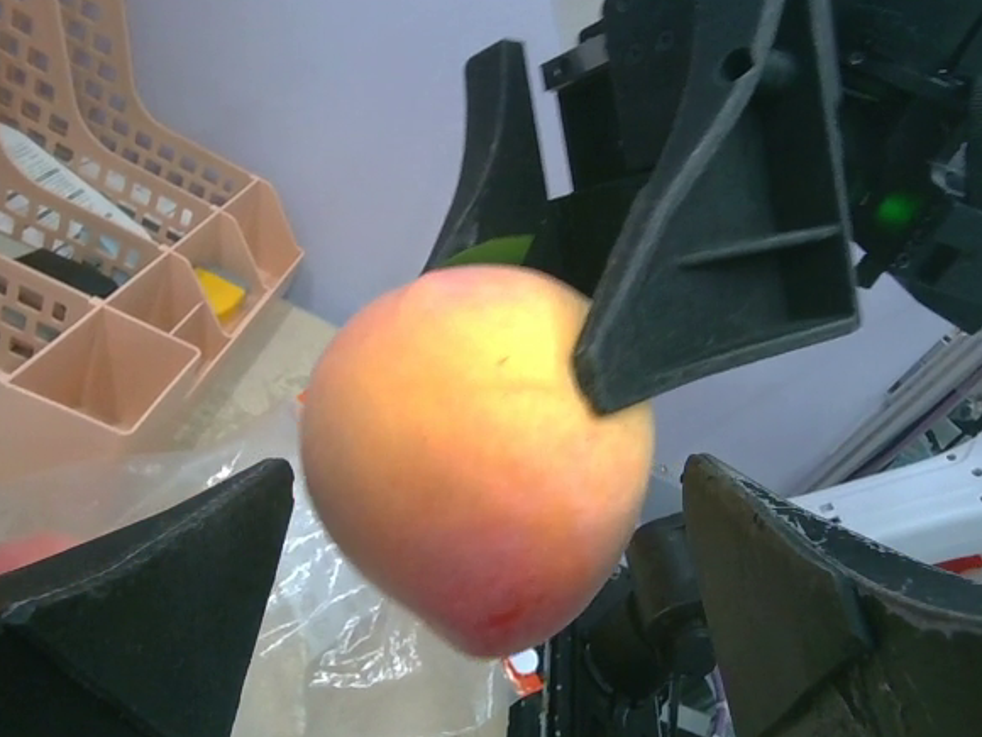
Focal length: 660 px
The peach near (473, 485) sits 11.0 centimetres from the camera.
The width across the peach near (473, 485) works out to 5.4 centimetres.
